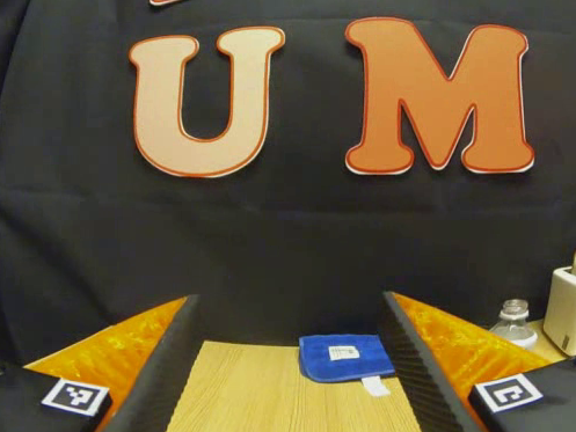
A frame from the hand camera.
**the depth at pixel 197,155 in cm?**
64.8

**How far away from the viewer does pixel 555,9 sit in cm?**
50.2

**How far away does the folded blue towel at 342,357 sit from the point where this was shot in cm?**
61.5

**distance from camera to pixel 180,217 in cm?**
66.2

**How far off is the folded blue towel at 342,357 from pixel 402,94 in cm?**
53.3

